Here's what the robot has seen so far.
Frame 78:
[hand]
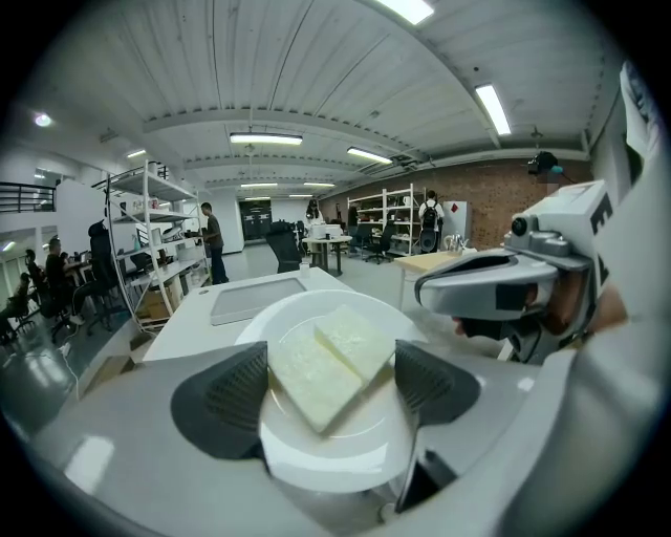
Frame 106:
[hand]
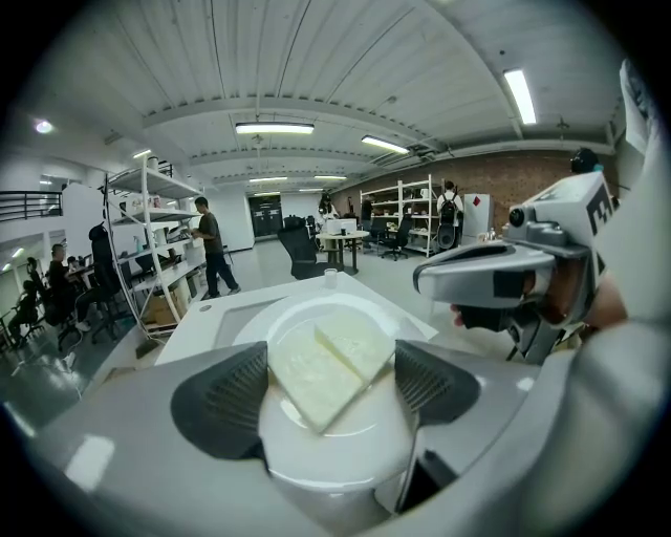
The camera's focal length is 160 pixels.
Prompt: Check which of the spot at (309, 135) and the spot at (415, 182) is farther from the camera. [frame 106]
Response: Farther: the spot at (415, 182)

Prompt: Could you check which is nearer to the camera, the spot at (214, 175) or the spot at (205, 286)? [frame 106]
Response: the spot at (205, 286)

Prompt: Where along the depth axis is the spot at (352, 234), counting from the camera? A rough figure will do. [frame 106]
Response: Roughly 2.4 metres from the viewpoint.

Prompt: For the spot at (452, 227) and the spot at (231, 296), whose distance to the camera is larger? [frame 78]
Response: The spot at (452, 227), I'd say.

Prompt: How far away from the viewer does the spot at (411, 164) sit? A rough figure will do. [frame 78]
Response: About 3.2 metres from the camera.

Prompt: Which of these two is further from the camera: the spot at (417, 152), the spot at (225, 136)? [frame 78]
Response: The spot at (417, 152) is further away.

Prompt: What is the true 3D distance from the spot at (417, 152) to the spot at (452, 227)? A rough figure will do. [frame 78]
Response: Best guess: 1.9 metres.

